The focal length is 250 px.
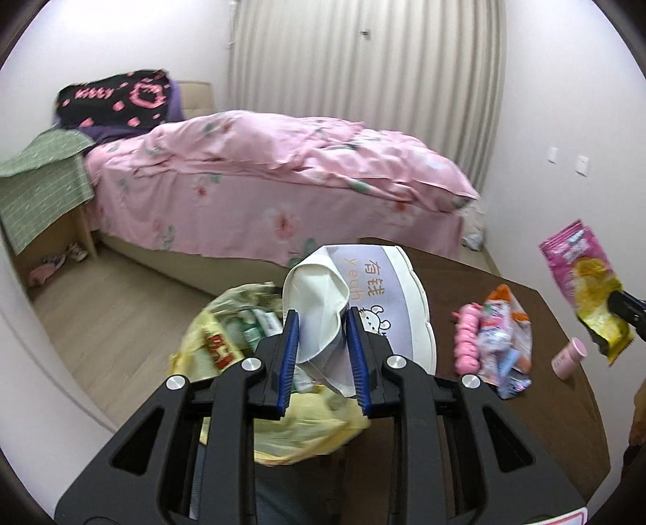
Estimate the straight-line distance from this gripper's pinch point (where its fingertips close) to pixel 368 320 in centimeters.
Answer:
2.6

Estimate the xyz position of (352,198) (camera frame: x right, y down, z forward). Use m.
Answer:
(0.079, -0.147, 0.602)

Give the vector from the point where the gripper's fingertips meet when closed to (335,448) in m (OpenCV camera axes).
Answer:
(0.013, 0.127, 0.035)

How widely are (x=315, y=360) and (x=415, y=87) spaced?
7.897ft

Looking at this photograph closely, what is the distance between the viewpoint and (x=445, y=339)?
1.010ft

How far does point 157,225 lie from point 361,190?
81.7 cm

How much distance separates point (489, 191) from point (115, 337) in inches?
105.45

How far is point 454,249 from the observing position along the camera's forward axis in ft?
2.03

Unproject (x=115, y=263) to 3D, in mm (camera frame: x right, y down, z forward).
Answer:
(-1165, 32, 1058)

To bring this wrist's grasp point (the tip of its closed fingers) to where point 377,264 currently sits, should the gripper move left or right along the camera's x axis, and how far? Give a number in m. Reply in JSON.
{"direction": "right", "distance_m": 0.035}

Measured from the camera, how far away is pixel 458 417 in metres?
0.05

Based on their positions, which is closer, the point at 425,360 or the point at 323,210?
the point at 425,360

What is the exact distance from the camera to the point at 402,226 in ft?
1.96

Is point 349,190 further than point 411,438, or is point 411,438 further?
point 349,190

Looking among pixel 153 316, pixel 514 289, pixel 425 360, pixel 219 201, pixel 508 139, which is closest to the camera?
pixel 425 360

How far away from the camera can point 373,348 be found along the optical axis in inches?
3.47

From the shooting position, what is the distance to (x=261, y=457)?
15.9 centimetres

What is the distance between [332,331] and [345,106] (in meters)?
2.39

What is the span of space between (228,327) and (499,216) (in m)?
1.95

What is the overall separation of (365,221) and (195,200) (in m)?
0.56

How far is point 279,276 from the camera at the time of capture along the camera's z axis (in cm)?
78.8

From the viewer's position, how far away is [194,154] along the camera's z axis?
26.55 inches

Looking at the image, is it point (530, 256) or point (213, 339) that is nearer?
point (213, 339)

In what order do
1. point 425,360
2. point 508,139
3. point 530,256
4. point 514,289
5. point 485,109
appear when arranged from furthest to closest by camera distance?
point 485,109
point 508,139
point 530,256
point 514,289
point 425,360

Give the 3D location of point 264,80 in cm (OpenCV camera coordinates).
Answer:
(-57.4, -181.1, 202.5)

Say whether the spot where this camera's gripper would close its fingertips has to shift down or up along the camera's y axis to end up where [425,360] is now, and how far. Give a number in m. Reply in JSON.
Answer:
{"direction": "down", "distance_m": 0.024}

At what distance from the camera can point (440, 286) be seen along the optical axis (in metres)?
0.42
